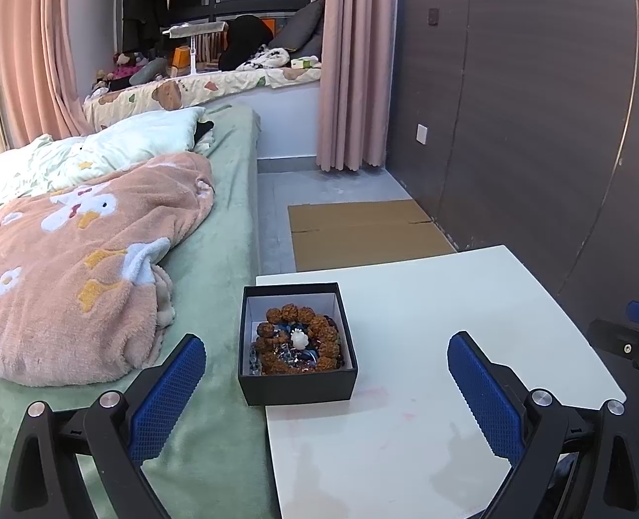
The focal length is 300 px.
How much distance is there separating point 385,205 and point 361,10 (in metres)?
1.092

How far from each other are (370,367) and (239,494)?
195mm

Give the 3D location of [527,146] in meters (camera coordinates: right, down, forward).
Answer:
(0.652, -0.351, 0.739)

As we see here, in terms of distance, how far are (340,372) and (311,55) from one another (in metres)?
1.830

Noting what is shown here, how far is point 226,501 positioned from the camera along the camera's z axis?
19.7 centimetres

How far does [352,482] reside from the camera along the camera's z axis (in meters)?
0.217

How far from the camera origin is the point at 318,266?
45.47 inches

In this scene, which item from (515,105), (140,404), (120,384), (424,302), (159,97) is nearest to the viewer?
(140,404)

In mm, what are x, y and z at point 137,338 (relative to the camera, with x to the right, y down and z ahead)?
(-210, 93, 297)

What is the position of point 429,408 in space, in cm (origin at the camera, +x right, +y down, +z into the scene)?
(11.4, 15.7, 27.5)

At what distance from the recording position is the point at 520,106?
2.378 feet

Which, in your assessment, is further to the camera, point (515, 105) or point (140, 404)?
point (515, 105)

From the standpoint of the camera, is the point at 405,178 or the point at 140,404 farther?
the point at 405,178

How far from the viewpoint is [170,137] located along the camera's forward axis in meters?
0.747

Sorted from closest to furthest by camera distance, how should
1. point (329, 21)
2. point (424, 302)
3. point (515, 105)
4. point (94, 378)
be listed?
point (94, 378) < point (424, 302) < point (515, 105) < point (329, 21)

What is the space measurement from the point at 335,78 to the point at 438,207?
2.868 feet

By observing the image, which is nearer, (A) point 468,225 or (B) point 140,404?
(B) point 140,404

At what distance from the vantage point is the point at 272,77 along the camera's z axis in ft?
4.910

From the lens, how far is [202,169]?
649mm

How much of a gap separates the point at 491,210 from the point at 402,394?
0.933m

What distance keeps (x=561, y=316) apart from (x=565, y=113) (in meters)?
0.615

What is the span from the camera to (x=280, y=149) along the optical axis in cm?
179.5

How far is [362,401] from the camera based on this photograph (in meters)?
0.286
